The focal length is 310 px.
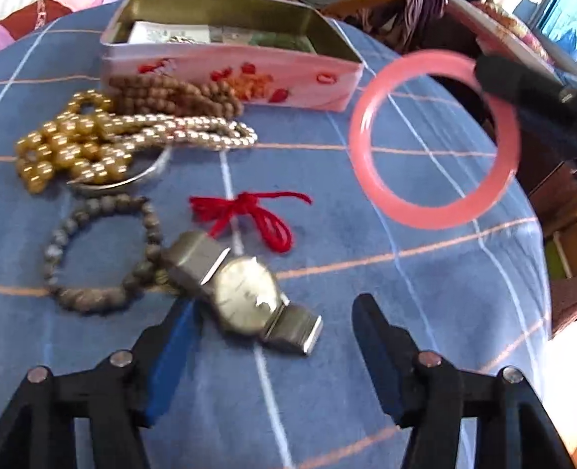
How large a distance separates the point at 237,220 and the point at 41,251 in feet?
0.333

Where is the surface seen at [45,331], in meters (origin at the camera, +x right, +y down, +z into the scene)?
(-0.099, 0.042, 0.091)

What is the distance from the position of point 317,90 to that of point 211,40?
0.131 meters

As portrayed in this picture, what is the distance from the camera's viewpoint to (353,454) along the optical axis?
0.336 feet

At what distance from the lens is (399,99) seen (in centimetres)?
28.2

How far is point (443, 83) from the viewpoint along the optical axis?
127.8cm

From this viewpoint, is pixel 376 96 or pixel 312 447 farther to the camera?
pixel 376 96

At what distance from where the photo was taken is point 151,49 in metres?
0.147

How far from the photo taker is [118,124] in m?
0.138

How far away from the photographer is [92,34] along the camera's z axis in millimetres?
201

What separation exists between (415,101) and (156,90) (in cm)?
26.4

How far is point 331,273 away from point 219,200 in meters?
0.068

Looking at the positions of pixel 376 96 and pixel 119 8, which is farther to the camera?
pixel 119 8

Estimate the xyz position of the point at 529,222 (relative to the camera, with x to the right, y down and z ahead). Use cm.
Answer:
(23.6, -0.9, 22.8)

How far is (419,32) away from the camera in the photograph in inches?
36.82

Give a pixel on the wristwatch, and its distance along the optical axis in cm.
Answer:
[245, 294], 11.5 cm

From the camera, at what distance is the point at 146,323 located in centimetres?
11.1

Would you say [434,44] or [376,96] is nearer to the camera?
[376,96]
